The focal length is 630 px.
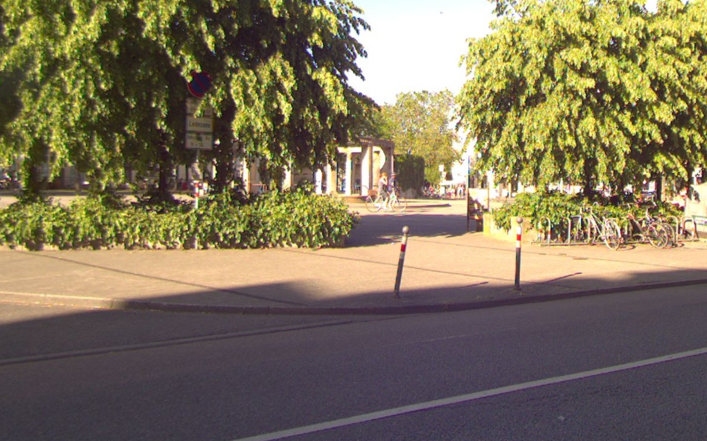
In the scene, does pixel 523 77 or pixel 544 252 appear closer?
pixel 544 252

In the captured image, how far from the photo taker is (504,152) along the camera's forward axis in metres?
16.3

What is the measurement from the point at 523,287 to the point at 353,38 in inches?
312

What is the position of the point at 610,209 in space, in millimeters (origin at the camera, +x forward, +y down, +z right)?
(16073, -257, 6810)

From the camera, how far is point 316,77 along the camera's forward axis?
1417 centimetres

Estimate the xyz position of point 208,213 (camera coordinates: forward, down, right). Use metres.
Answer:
(13.95, -0.16, -3.02)

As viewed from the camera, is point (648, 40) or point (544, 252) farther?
point (648, 40)

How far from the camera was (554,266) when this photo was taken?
436 inches

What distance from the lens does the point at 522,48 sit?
1675cm

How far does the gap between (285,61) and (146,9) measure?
2.84 m

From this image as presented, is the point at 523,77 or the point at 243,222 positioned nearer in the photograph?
the point at 243,222

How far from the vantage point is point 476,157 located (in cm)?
1700

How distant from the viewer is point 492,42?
53.8 feet

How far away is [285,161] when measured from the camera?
572 inches

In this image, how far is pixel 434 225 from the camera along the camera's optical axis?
750 inches

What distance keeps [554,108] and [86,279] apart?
1041 centimetres

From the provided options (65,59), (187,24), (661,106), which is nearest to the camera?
(65,59)

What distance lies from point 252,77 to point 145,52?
2053 millimetres

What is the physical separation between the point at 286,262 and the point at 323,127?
12.6ft

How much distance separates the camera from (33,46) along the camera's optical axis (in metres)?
12.2

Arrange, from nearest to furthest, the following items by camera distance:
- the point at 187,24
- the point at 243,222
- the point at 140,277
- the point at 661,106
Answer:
the point at 140,277 → the point at 187,24 → the point at 243,222 → the point at 661,106

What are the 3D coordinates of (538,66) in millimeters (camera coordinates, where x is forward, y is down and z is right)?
(15428, -3763, 4710)

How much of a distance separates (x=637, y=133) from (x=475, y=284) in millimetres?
9415
